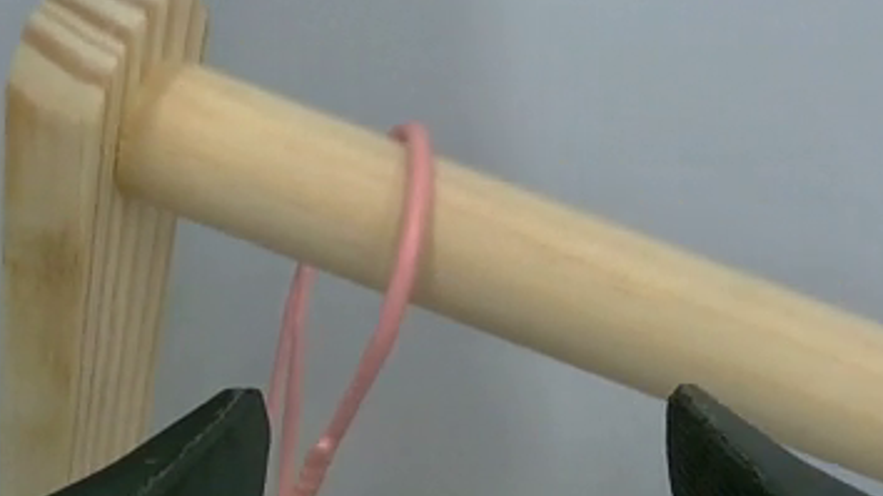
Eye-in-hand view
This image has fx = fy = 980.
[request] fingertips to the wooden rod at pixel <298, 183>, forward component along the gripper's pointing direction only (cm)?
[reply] 4
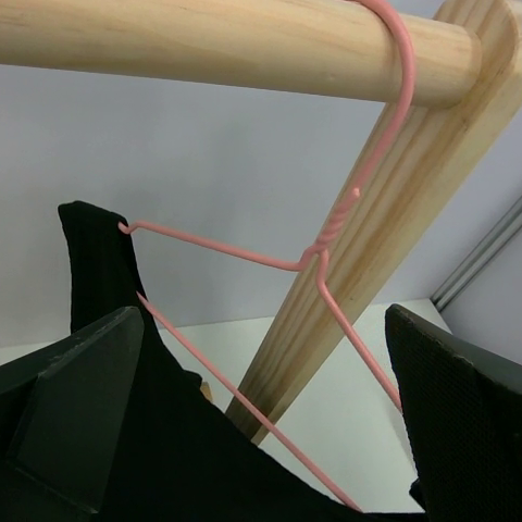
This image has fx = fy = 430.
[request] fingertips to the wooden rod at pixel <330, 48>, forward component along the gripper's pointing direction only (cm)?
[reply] 4
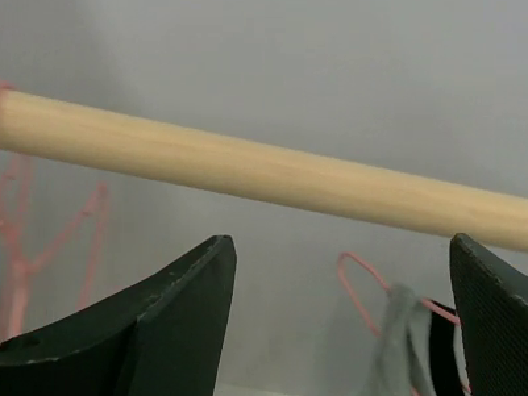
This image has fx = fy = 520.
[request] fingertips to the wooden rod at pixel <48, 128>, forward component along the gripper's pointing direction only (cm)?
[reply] 8
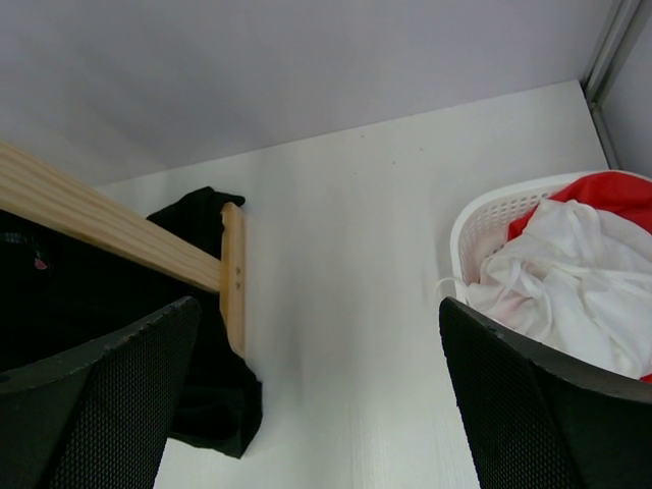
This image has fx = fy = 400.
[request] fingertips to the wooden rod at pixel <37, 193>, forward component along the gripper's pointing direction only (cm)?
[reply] 16
